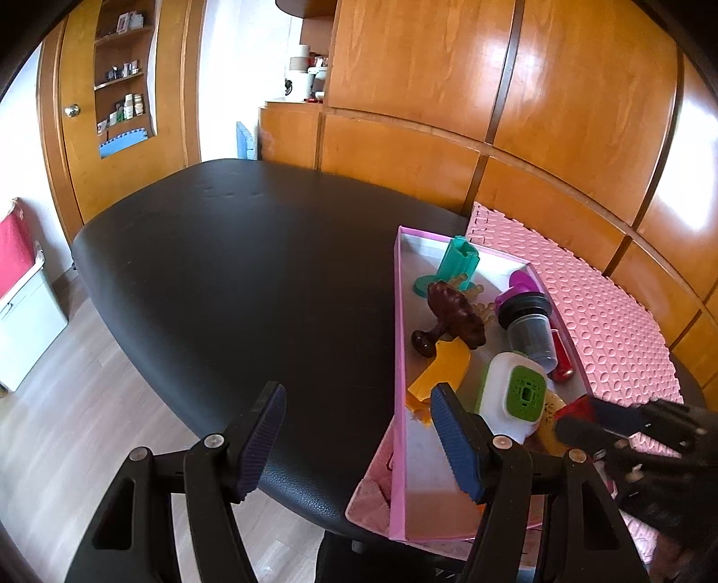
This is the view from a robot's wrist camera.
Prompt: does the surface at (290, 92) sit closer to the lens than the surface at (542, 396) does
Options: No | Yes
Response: No

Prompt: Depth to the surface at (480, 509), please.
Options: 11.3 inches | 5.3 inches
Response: 5.3 inches

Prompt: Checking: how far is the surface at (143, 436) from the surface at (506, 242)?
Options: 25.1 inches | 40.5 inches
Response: 40.5 inches

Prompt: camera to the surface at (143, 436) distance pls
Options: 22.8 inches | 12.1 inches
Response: 22.8 inches

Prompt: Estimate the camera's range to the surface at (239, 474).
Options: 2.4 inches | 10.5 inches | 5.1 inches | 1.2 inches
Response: 2.4 inches

